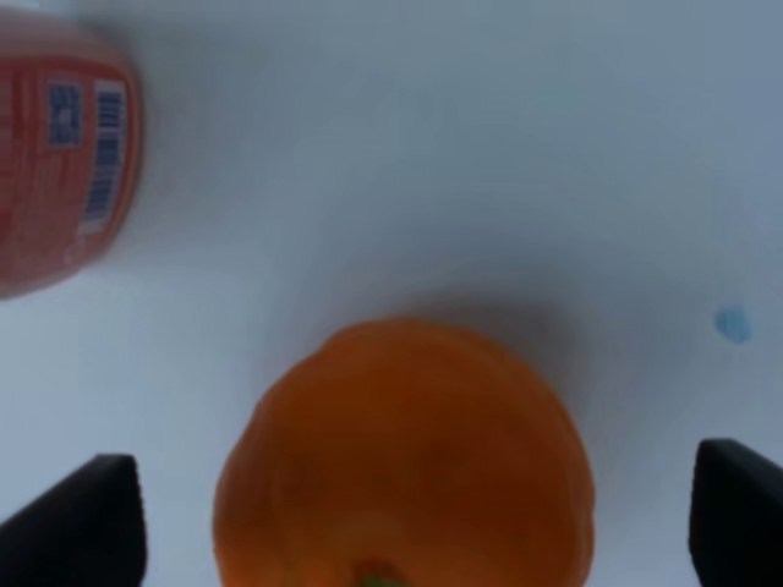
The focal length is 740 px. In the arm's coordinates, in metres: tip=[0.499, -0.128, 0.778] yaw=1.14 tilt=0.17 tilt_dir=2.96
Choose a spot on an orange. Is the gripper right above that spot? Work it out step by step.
Orange: at (404, 453)
Where the gripper would land: (418, 487)
Error right in the image ≈ -0.002 m
Error up in the image ≈ 0.005 m
Image right, in the arm's axes = (cos(yaw), sin(yaw)) = (cos(1.14), sin(1.14)) = (0.418, 0.909)
Image up, in the arm's axes = (-sin(yaw), cos(yaw)) = (-0.909, 0.418)
Move = error right * image right + error up * image up = -0.002 * (0.418, 0.909) + 0.005 * (-0.909, 0.418) = (-0.005, 0.000) m
Target = tip + move = (0.499, -0.128) + (-0.005, 0.000) = (0.494, -0.128) m
Distance to move = sqrt((-0.005)^2 + 0.000^2) = 0.005 m
Lined up (within 0.02 m)? 0.005 < 0.02, so yes
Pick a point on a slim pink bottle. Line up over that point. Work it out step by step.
Slim pink bottle: at (61, 147)
Where the gripper would land: (418, 487)
Error right in the image ≈ -0.062 m
Error up in the image ≈ 0.054 m
Image right, in the arm's axes = (cos(yaw), sin(yaw)) = (cos(1.14), sin(1.14)) = (0.418, 0.909)
Image up, in the arm's axes = (-sin(yaw), cos(yaw)) = (-0.909, 0.418)
Move = error right * image right + error up * image up = -0.062 * (0.418, 0.909) + 0.054 * (-0.909, 0.418) = (-0.075, -0.034) m
Target = tip + move = (0.499, -0.128) + (-0.075, -0.034) = (0.424, -0.162) m
Distance to move = sqrt((-0.075)^2 + (-0.034)^2) = 0.082 m
Lined up before moving (within 0.02 m)? 0.082 >= 0.02, so no
